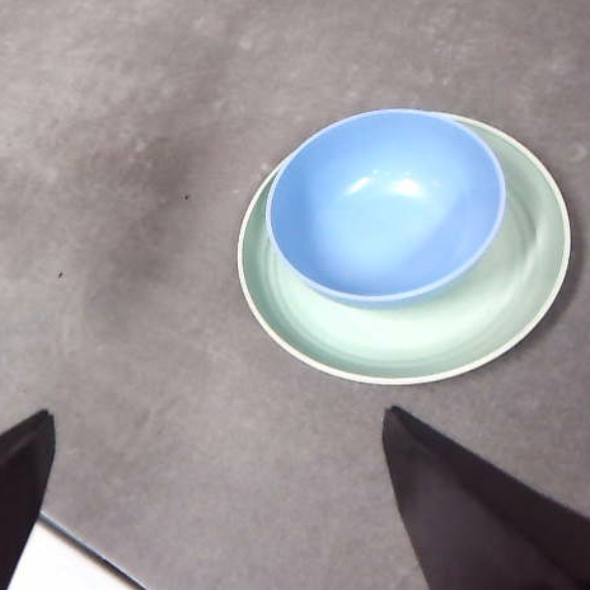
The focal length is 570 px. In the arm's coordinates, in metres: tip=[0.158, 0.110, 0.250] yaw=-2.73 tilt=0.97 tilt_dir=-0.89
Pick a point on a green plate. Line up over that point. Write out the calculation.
Green plate: pixel (514, 319)
Spot straight below the gripper: (372, 557)
Gap right in the picture ~ 0.097 m
Gap up in the picture ~ 0.118 m
Picture right, in the arm's axes = (cos(yaw), sin(yaw)) = (cos(-2.73), sin(-2.73)) = (-0.916, -0.400)
Picture up, in the arm's axes = (-sin(yaw), cos(yaw)) = (0.400, -0.916)
Move = gap right * picture right + gap up * picture up = 0.097 * (-0.916, -0.400) + 0.118 * (0.400, -0.916) = (-0.042, -0.147) m
Target = tip + move = (0.158, 0.110) + (-0.042, -0.147) = (0.116, -0.037) m
Length of the move = sqrt((-0.042)**2 + (-0.147)**2) = 0.153 m
Already lined up (within 0.02 m)? 0.153 >= 0.02, so no
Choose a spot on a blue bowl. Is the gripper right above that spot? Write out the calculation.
Blue bowl: pixel (385, 202)
Spot straight below the gripper: (372, 557)
Gap right in the picture ~ 0.041 m
Gap up in the picture ~ 0.224 m
Picture right, in the arm's axes = (cos(yaw), sin(yaw)) = (cos(-2.73), sin(-2.73)) = (-0.916, -0.400)
Picture up, in the arm's axes = (-sin(yaw), cos(yaw)) = (0.400, -0.916)
Move = gap right * picture right + gap up * picture up = 0.041 * (-0.916, -0.400) + 0.224 * (0.400, -0.916) = (0.052, -0.222) m
Target = tip + move = (0.158, 0.110) + (0.052, -0.222) = (0.210, -0.112) m
Length of the move = sqrt(0.052**2 + (-0.222)**2) = 0.228 m
Lined up (within 0.02 m)? 0.228 >= 0.02, so no
